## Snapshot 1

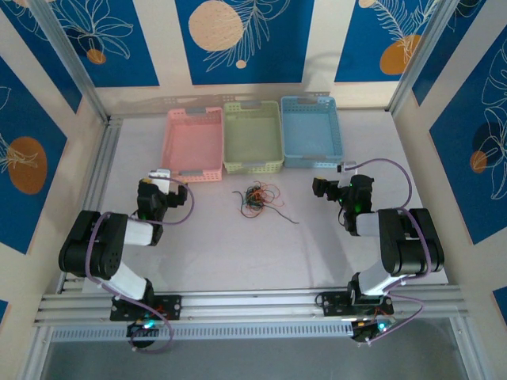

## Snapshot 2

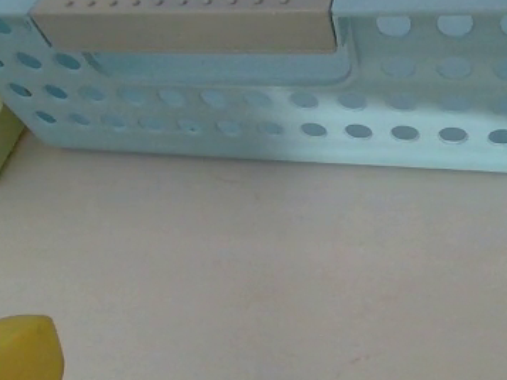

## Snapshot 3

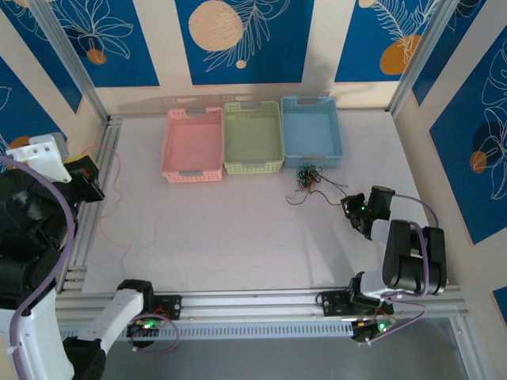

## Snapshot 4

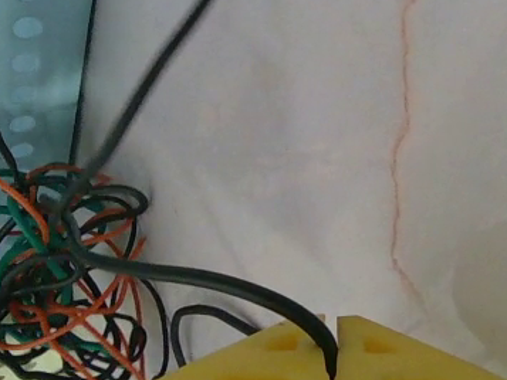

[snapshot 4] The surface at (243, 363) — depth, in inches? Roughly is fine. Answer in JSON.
{"answer_in": 3}
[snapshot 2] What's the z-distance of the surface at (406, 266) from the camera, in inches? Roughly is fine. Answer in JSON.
{"answer_in": 7}
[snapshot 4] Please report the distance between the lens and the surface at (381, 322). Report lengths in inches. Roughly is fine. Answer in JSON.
{"answer_in": 4}
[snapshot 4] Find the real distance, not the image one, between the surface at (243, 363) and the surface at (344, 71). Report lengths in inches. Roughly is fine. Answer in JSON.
{"answer_in": 2}
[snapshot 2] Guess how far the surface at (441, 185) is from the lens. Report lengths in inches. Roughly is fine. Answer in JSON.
{"answer_in": 7}
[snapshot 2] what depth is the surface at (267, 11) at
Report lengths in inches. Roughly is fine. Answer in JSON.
{"answer_in": 5}
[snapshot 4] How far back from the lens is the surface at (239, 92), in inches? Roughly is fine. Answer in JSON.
{"answer_in": 5}
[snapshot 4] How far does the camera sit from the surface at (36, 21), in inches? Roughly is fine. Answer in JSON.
{"answer_in": 7}
